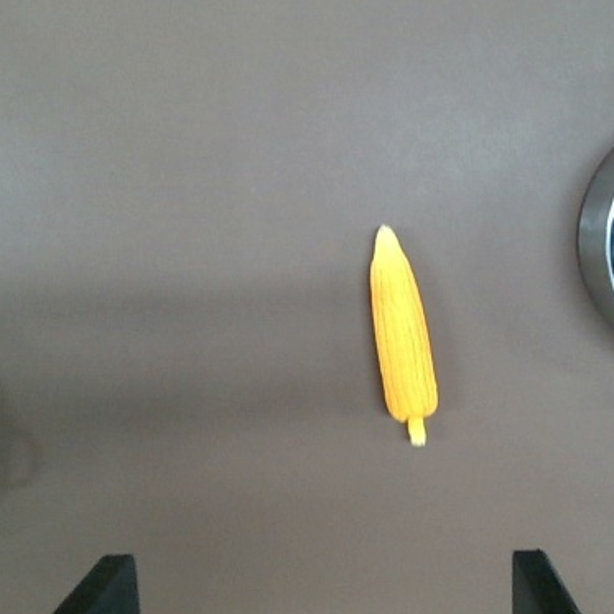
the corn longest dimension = 8.2 inches
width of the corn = 1.9 inches
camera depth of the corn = 22.8 inches
